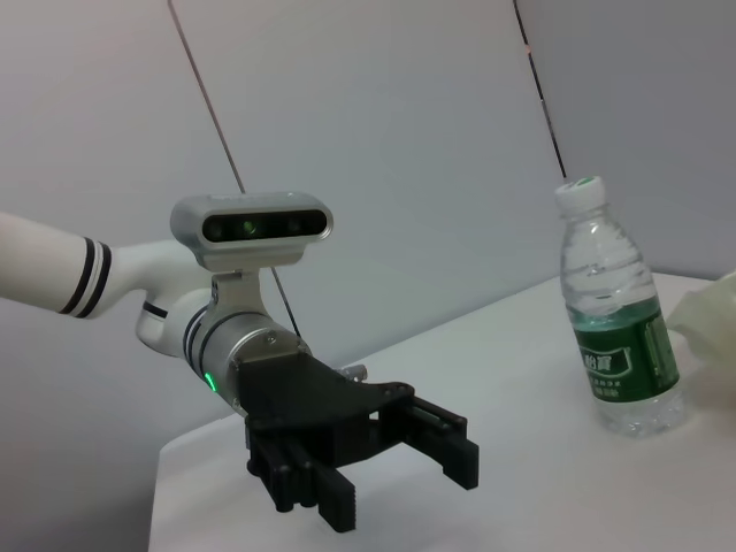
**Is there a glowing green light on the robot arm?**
Yes, there is.

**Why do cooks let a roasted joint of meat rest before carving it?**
So it keeps more of its juices.

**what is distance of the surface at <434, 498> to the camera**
approximately 0.503 meters

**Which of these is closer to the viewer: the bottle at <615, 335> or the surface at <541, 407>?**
the bottle at <615, 335>

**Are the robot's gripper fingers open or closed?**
The gripper fingers are open.

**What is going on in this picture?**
A white robot arm with a black gripper and a mounted camera reaches over a white table, where a plastic bottle with a green label stands.

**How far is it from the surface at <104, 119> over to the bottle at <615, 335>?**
approximately 0.598 meters

